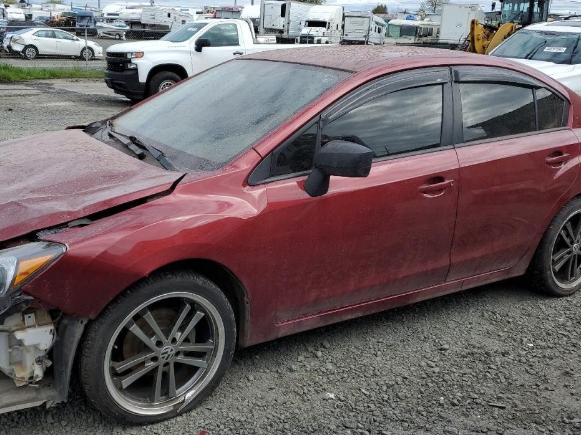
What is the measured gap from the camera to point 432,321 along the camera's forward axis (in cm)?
426

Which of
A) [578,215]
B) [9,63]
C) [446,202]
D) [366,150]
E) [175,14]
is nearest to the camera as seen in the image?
[366,150]

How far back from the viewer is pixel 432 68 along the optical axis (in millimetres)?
3866

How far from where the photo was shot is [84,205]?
9.25 feet

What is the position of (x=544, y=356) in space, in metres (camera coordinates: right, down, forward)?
(1.46, 0.80, 3.89)

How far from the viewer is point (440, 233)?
12.4 feet

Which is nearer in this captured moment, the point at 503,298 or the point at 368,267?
the point at 368,267

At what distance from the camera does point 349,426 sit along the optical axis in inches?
123

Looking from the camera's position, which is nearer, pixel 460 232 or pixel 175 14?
pixel 460 232

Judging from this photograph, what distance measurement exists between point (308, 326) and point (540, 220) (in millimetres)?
1788

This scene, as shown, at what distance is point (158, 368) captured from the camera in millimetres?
3002

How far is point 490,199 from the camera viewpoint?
395 centimetres

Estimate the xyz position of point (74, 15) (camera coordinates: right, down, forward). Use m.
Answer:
(-20.39, -19.12, 61.52)

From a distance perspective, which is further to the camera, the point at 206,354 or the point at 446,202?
the point at 446,202

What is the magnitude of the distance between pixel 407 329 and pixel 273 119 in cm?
162

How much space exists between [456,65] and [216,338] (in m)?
2.17

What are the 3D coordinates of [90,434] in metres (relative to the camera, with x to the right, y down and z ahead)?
(-0.89, 0.97, 2.95)

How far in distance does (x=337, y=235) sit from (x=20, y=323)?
1545 millimetres

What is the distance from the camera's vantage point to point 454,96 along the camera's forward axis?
391 centimetres

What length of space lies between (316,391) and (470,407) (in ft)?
2.49

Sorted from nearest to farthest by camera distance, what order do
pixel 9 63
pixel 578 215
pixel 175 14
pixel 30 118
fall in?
1. pixel 578 215
2. pixel 30 118
3. pixel 9 63
4. pixel 175 14

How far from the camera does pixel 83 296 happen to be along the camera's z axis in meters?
2.67

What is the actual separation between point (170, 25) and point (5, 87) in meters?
38.4
